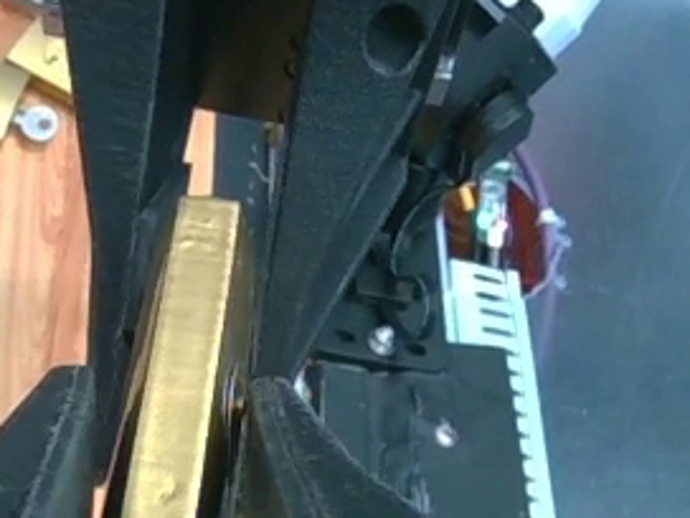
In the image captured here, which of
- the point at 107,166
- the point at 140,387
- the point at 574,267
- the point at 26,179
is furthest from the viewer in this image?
the point at 574,267

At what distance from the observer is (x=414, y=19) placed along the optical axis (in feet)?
0.501

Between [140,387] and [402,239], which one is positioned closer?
[140,387]

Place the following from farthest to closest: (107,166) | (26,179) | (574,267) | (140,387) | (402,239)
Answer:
(574,267)
(402,239)
(26,179)
(107,166)
(140,387)

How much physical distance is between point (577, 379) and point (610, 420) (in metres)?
0.024

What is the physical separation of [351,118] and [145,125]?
0.096 feet

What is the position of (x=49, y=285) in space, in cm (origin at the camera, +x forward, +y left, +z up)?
(47.6, 13.2, -1.2)

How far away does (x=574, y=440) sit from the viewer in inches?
21.04

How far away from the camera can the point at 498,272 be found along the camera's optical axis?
1.898 feet

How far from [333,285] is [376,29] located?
0.129 ft

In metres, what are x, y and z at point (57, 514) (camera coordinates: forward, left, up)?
(0.095, 0.026, -0.023)

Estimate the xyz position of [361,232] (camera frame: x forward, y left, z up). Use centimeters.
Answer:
(17.1, -0.2, 0.4)

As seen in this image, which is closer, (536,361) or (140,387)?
(140,387)

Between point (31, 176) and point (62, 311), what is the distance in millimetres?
74

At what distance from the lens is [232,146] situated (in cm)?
56.6

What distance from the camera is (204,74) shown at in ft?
0.568

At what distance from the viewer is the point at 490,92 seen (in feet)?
1.481

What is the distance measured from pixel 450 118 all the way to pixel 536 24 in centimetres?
4.9

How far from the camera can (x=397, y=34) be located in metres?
0.154

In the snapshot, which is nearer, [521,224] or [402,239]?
[402,239]

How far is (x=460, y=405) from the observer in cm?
52.0

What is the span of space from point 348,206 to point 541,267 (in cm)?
44.2

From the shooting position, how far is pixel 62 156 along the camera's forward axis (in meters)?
0.517
